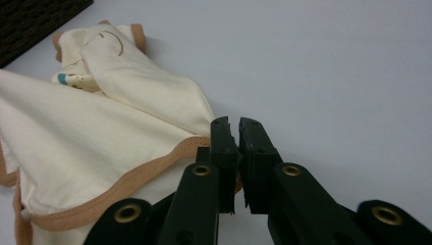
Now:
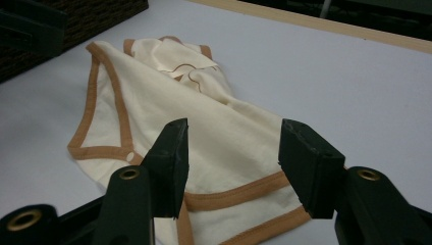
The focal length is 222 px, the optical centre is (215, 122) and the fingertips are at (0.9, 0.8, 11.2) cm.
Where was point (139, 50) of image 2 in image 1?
[66, 41]
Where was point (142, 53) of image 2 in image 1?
[69, 44]
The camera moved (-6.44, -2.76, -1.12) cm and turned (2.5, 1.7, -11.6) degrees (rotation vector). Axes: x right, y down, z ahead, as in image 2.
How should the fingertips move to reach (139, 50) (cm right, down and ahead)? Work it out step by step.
Match in image 1: (66, 41)
Lens distortion: small
Corrected for the turn = (66, 41) rotated by (-2.5, -1.7, 11.6) degrees = (78, 22)
Shift in x = 78 - 139 = -61 px
Pixels from centre = 78 - 215 = -137 px
Depth = (focal length * move right - pixels from centre * move ahead) / shift = (222 * (-6.44) - (-137) * (-1.12)) / (-61) = (-1429.68 - 153.44) / (-61) = -1583.12 / (-61) = 26.0 cm
Right of the camera = (x - centre x) * depth / focal length = (139 - 215) * 26.0 / 222 = -8.9 cm
Down from the camera = (y - centre y) * depth / focal length = (50 - 122) * 26.0 / 222 = -8.4 cm
Offset = (right, down, depth) - fingertips = (-8.9, -8.4, 26.0) - (0.9, 0.8, 11.2) = (-9.8, -9.2, 14.8) cm
If I closed now, would that point be between the fingertips? no
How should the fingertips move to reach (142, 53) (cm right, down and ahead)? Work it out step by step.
Match in image 1: (69, 44)
Lens distortion: small
Corrected for the turn = (69, 44) rotated by (-2.5, -1.7, 11.6) degrees = (80, 25)
Shift in x = 80 - 142 = -62 px
Pixels from centre = 80 - 215 = -135 px
Depth = (focal length * move right - pixels from centre * move ahead) / shift = (222 * (-6.44) - (-135) * (-1.12)) / (-62) = (-1429.68 - 151.2) / (-62) = -1580.88 / (-62) = 25.5 cm
Right of the camera = (x - centre x) * depth / focal length = (142 - 215) * 25.5 / 222 = -8.4 cm
Down from the camera = (y - centre y) * depth / focal length = (53 - 122) * 25.5 / 222 = -7.9 cm
Offset = (right, down, depth) - fingertips = (-8.4, -7.9, 25.5) - (0.9, 0.8, 11.2) = (-9.3, -8.7, 14.3) cm
If I closed now, would that point be between the fingertips? no
